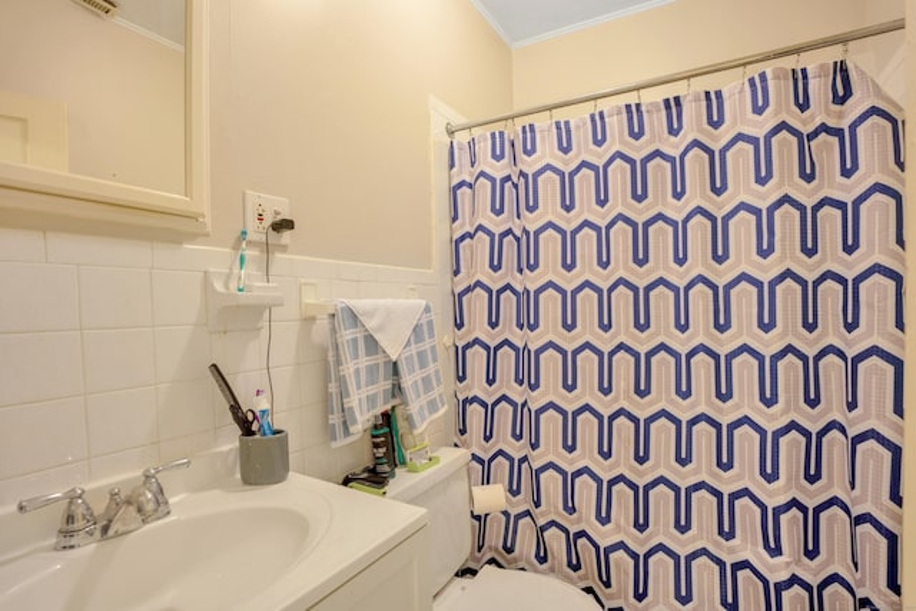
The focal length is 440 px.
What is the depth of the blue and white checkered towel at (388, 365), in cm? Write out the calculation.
Edge pixels: (345, 300), (345, 443)
Real size across the view ≈ 36.5 cm
Size in the image = 443 - 300 = 143 px
Depth = focal length × real size / size in the image = 440 × 36.5 / 143 = 112.3 cm
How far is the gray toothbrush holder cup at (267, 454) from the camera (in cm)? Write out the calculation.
Edge pixels: (275, 429), (275, 484)
Real size across the view ≈ 10.4 cm
Size in the image = 484 - 429 = 55 px
Depth = focal length × real size / size in the image = 440 × 10.4 / 55 = 83.2 cm
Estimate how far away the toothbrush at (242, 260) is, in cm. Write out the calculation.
Edge pixels: (243, 228), (240, 292)
Real size across the view ≈ 13.2 cm
Size in the image = √((243 - 240)² + (292 - 228)²) = 64 px
Depth = focal length × real size / size in the image = 440 × 13.2 / 64 = 90.8 cm
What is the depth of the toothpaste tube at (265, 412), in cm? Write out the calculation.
Edge pixels: (259, 388), (266, 435)
Real size across the view ≈ 9.6 cm
Size in the image = √((266 - 259)² + (435 - 388)²) = 48 px
Depth = focal length × real size / size in the image = 440 × 9.6 / 48 = 88.0 cm
